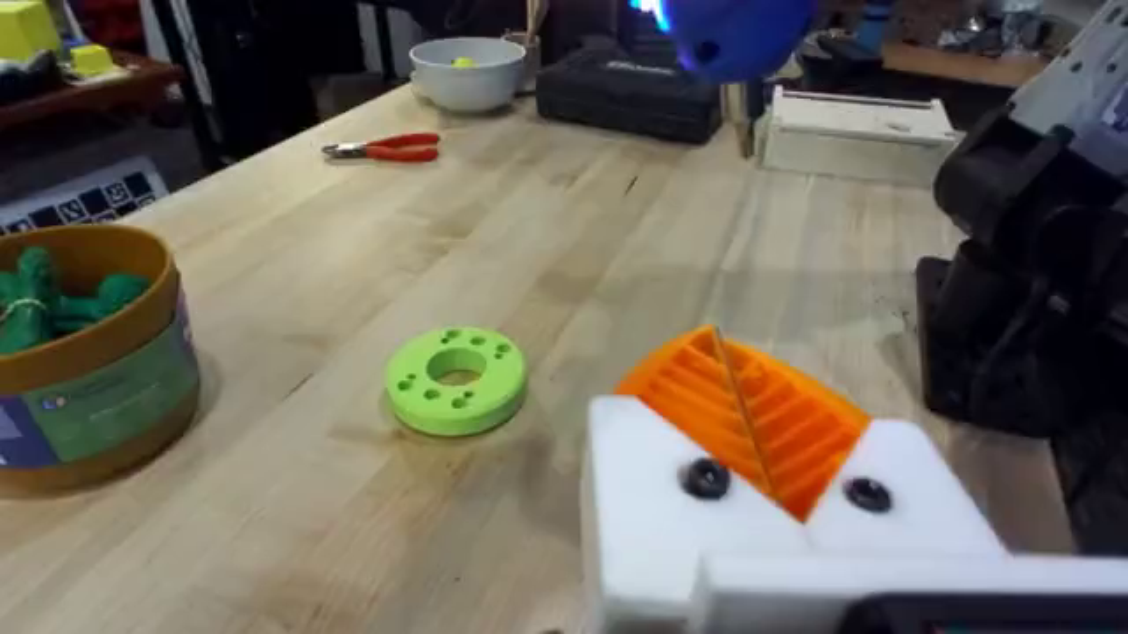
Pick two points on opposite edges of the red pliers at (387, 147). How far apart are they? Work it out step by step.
Real size: about 12.6 cm
Edges: (325, 147), (436, 147)
Size in pixels = 436 - 325 = 111 px
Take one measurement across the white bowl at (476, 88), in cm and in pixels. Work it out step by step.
Real size: about 13.7 cm
Edges: (413, 74), (520, 74)
Size in pixels = 520 - 413 = 107 px
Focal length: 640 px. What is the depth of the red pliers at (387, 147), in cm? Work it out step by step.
Distance = focal length * real size / size in pixels = 640 * 12.6 / 111 = 72.6 cm
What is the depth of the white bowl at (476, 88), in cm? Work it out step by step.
Distance = focal length * real size / size in pixels = 640 * 13.7 / 107 = 81.9 cm
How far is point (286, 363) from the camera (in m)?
0.440
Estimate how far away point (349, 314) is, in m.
0.487
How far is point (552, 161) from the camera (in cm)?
73.6
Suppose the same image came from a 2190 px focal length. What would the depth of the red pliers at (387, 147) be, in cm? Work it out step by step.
Distance = focal length * real size / size in pixels = 2190 * 12.6 / 111 = 248.6 cm
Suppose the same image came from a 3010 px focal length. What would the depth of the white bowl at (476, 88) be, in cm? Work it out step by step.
Distance = focal length * real size / size in pixels = 3010 * 13.7 / 107 = 385.4 cm
